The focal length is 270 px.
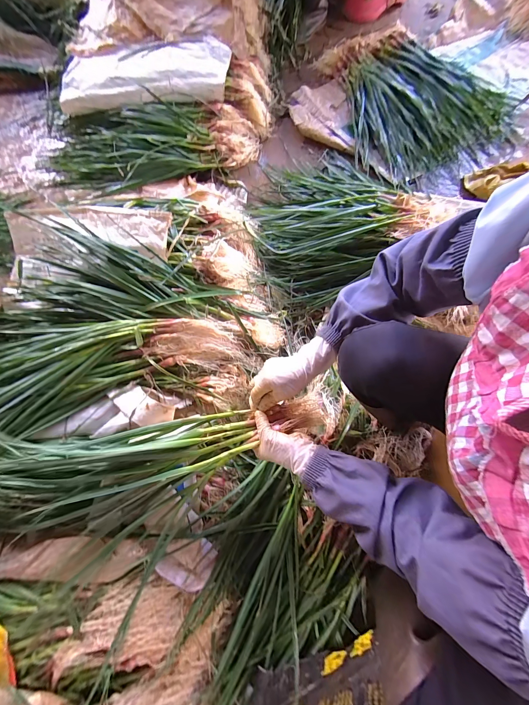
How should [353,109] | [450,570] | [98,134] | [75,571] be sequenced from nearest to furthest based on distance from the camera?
[450,570], [75,571], [98,134], [353,109]

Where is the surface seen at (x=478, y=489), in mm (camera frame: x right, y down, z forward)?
(177, 113, 221)

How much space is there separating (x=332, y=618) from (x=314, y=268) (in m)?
0.77

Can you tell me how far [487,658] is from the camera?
207 millimetres

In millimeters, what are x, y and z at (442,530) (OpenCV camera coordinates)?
(186, 186, 280)

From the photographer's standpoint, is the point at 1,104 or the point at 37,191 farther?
the point at 1,104

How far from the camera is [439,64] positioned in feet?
3.08

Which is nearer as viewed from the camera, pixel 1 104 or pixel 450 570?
pixel 450 570

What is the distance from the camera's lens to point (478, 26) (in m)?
1.02

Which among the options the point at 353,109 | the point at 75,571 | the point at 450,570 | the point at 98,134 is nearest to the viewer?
the point at 450,570

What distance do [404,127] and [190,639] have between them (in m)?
1.43

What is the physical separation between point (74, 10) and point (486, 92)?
146.2cm

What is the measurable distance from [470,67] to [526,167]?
0.49 metres

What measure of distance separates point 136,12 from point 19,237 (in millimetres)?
821

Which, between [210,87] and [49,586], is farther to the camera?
[210,87]

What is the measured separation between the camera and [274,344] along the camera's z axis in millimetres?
663

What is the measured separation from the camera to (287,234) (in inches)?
31.27

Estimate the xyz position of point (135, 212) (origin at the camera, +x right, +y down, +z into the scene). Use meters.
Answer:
(-0.286, -0.312, 0.595)

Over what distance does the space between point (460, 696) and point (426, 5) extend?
1.98 metres

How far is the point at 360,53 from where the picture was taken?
3.153 feet

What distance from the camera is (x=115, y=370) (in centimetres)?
54.5

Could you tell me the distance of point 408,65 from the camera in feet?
3.03

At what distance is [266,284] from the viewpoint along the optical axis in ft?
2.35
